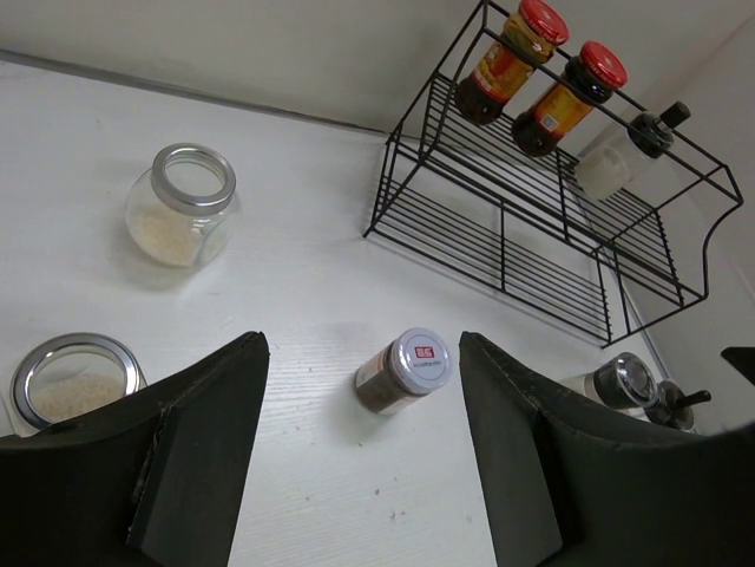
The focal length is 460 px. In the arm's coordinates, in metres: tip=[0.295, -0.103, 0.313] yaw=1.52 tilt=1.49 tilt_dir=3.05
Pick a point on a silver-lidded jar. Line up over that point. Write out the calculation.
Silver-lidded jar: at (77, 372)
Spot straight below the gripper: (207, 495)
Gap right in the image ≈ -0.119 m
Gap up in the image ≈ 0.082 m
Image right, in the arm's axes = (cos(yaw), sin(yaw)) = (cos(1.52), sin(1.52)) = (0.051, 0.999)
Image up, in the arm's axes = (-sin(yaw), cos(yaw)) = (-0.999, 0.051)
Move = gap right * image right + gap up * image up = -0.119 * (0.051, 0.999) + 0.082 * (-0.999, 0.051) = (-0.088, -0.115) m
New position = tip + move = (0.295, -0.103) + (-0.088, -0.115) = (0.207, -0.218) m
Distance to move = sqrt((-0.088)^2 + (-0.115)^2) = 0.145 m
Lined up to begin with (within 0.02 m)? 0.145 >= 0.02, so no
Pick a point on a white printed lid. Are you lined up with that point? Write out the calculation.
White printed lid: at (420, 359)
Spot straight below the gripper: (207, 495)
Gap right in the image ≈ 0.153 m
Gap up in the image ≈ 0.113 m
Image right, in the arm's axes = (cos(yaw), sin(yaw)) = (cos(1.52), sin(1.52)) = (0.051, 0.999)
Image up, in the arm's axes = (-sin(yaw), cos(yaw)) = (-0.999, 0.051)
Move = gap right * image right + gap up * image up = 0.153 * (0.051, 0.999) + 0.113 * (-0.999, 0.051) = (-0.105, 0.159) m
New position = tip + move = (0.295, -0.103) + (-0.105, 0.159) = (0.190, 0.056) m
Distance to move = sqrt((-0.105)^2 + 0.159^2) = 0.191 m
Lined up (within 0.02 m)? 0.191 >= 0.02, so no
